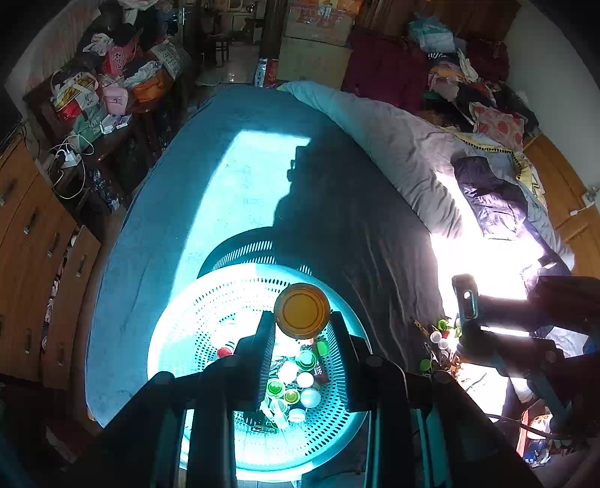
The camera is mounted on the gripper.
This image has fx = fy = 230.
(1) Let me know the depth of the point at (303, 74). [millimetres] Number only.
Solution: 1103
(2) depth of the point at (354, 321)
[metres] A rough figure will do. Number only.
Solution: 0.36
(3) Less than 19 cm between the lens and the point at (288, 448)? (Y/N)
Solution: N
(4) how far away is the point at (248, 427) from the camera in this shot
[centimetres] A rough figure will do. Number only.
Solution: 32
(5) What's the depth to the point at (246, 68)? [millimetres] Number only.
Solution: 2217
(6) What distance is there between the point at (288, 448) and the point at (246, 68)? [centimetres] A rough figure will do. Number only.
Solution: 350
